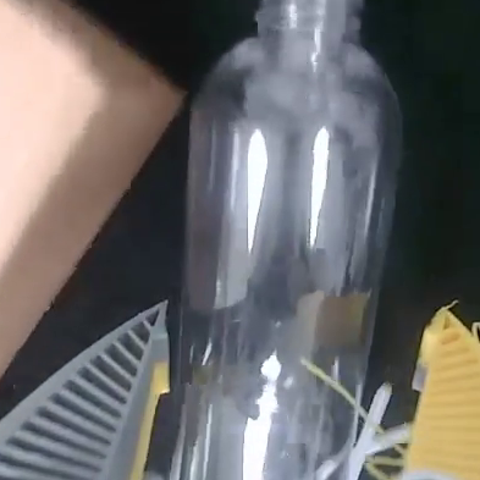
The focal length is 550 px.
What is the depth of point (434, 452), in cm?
10.2
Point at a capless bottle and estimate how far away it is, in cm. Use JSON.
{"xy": [285, 261], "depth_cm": 13.8}
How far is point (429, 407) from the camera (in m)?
0.116
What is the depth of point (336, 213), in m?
0.139
